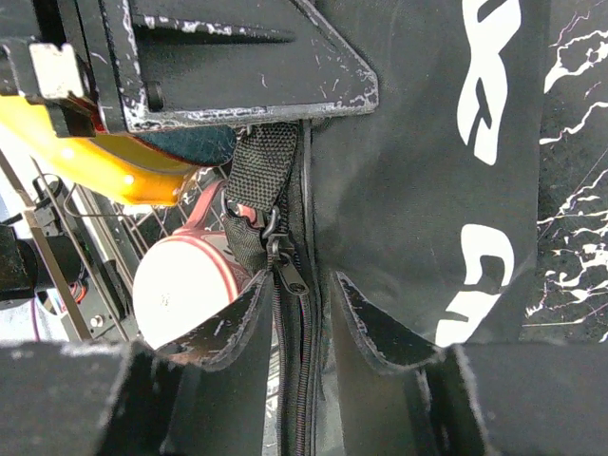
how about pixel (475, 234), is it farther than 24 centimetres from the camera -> No
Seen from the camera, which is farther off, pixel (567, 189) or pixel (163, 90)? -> Pixel (567, 189)
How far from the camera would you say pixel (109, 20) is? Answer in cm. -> 7.7 centimetres
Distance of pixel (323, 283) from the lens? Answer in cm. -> 15.8 centimetres
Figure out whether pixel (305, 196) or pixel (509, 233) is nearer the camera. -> Pixel (305, 196)
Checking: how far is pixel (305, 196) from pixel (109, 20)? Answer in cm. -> 7.8 centimetres
